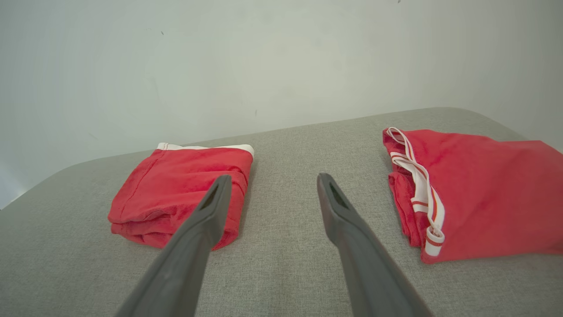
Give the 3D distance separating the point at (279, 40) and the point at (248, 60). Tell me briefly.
It comes to 9.3 centimetres.

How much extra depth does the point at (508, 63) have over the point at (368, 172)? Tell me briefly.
22.4 centimetres farther.

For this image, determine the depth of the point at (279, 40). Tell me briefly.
Its depth is about 53.0 centimetres.

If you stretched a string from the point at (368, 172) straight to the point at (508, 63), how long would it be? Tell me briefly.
It comes to 58.4 centimetres.

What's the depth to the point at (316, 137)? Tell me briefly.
Close to 40.0 centimetres.

